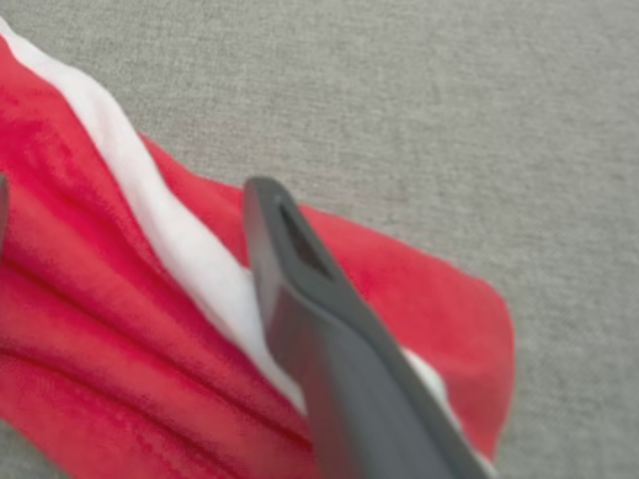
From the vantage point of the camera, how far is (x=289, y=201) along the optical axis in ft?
0.334

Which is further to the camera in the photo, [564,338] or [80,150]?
[564,338]

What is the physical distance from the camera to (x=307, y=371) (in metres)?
0.084

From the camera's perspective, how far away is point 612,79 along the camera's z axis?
21.6 cm

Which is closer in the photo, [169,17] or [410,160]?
[410,160]

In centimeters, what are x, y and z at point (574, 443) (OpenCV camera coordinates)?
(4.7, 3.8, 13.9)

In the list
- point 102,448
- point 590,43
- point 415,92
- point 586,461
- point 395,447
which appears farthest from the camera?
point 590,43

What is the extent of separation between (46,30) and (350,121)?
0.337 feet

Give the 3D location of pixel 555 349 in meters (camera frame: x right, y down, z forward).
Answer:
(0.048, 0.022, 0.150)

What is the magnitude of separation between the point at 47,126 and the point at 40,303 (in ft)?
0.135

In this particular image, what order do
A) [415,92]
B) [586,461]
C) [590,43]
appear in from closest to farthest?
1. [586,461]
2. [415,92]
3. [590,43]

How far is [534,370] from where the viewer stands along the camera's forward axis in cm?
14.7

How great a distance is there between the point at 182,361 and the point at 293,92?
3.70 inches

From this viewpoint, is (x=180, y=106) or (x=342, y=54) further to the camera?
(x=342, y=54)

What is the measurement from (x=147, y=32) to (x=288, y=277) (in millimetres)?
133

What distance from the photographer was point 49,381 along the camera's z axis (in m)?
0.119

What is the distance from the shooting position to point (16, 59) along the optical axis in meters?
0.139

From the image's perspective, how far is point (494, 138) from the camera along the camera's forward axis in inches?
7.36

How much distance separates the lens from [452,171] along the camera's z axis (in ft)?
0.576

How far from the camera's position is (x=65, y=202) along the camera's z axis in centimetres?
12.5

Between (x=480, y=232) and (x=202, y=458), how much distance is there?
8.7cm

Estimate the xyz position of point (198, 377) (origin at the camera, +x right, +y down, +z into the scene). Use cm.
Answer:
(-2.3, 2.7, 12.0)

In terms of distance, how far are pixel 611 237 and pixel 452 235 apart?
0.129ft
